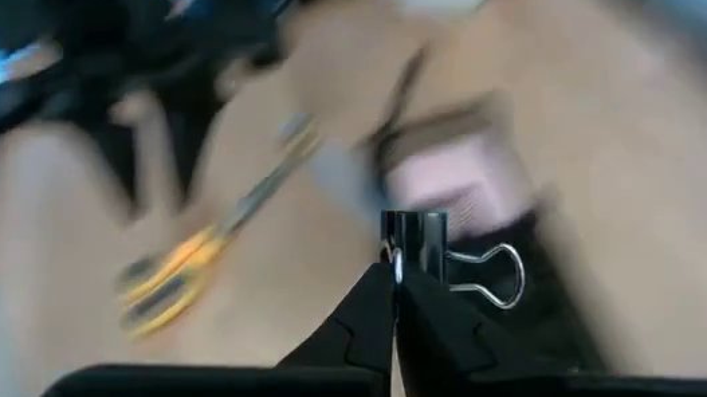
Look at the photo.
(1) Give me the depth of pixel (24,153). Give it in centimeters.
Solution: 51.1
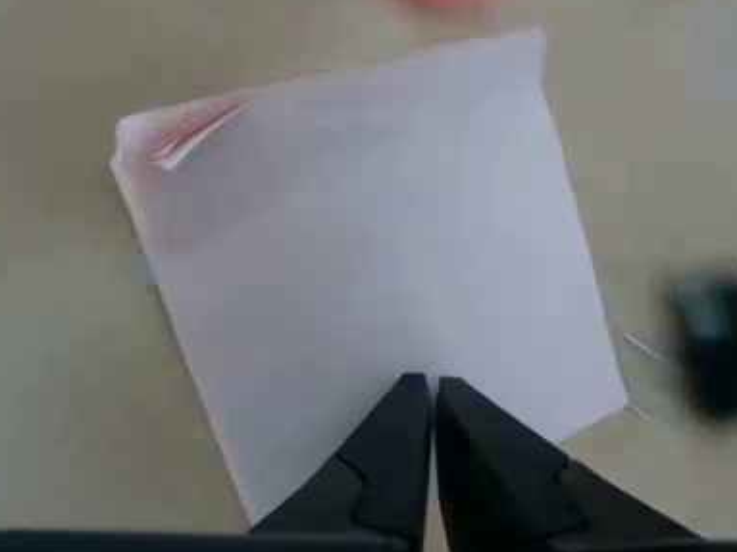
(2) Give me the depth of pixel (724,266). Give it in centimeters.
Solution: 12.1
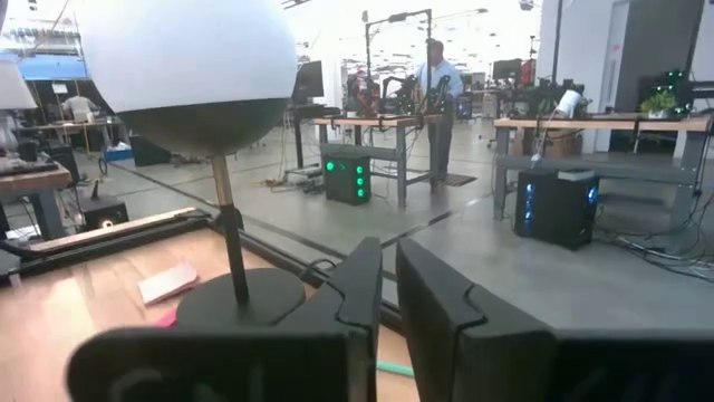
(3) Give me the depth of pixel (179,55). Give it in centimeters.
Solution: 30.5
